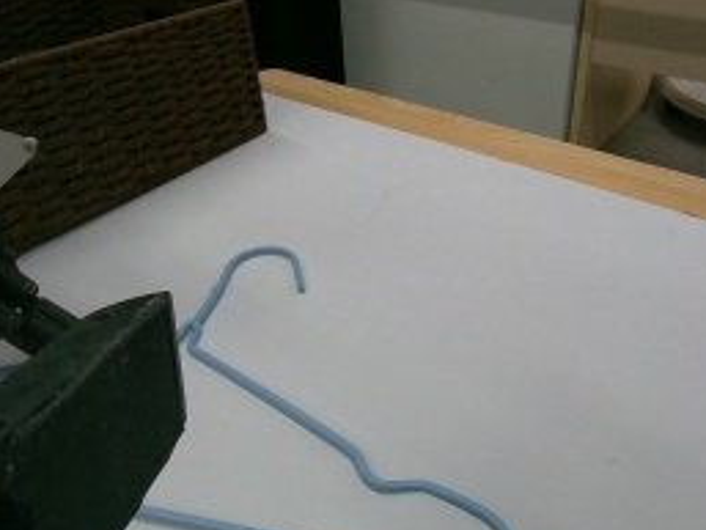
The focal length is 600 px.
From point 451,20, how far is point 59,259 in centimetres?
137.3

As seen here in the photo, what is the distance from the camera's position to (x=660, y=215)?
404mm

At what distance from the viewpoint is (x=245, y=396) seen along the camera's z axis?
0.316m

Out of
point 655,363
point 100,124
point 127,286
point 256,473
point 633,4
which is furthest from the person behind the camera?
point 633,4

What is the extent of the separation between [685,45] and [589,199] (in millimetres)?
1089

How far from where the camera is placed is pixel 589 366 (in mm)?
304

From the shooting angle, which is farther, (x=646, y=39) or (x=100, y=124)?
(x=646, y=39)

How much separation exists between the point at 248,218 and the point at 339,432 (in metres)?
0.214

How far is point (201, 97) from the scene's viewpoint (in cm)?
50.7

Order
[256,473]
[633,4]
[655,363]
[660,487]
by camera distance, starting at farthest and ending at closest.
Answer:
[633,4] → [655,363] → [256,473] → [660,487]

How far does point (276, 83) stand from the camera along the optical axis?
2.331 feet

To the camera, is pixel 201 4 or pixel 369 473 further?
pixel 201 4

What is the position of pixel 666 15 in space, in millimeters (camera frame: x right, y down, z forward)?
(684, -547, 1255)

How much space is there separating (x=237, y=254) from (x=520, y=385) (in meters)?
0.213

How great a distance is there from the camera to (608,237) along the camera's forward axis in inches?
15.36

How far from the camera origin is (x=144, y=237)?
44.9 centimetres

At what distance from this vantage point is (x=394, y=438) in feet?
0.931

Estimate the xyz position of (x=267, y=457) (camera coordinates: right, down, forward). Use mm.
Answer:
(-40, 91, 284)

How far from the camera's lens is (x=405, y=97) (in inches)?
70.13

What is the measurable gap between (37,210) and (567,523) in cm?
39.7

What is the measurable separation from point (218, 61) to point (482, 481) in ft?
1.311

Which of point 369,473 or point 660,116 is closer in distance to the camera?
point 369,473

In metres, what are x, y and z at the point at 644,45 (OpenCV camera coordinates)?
(0.664, -0.502, 1.314)
